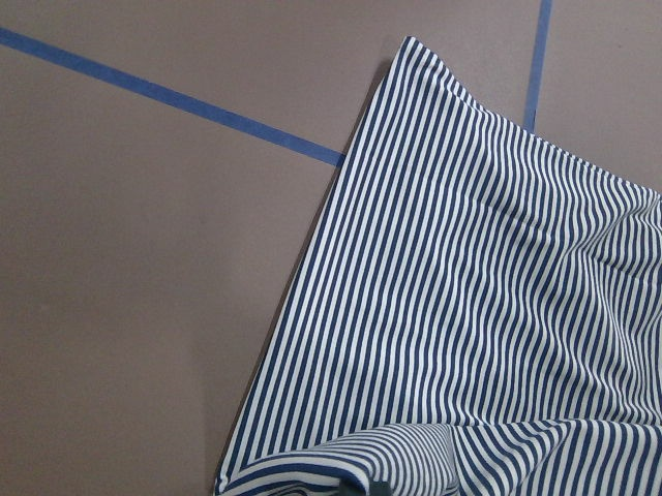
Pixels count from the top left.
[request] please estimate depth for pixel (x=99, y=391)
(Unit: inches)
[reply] about 10 in
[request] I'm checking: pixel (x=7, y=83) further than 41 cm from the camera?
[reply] nope
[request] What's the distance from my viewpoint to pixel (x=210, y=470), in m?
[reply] about 0.25 m
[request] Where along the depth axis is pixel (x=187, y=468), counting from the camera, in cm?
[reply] about 25 cm
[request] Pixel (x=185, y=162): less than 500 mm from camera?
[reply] yep
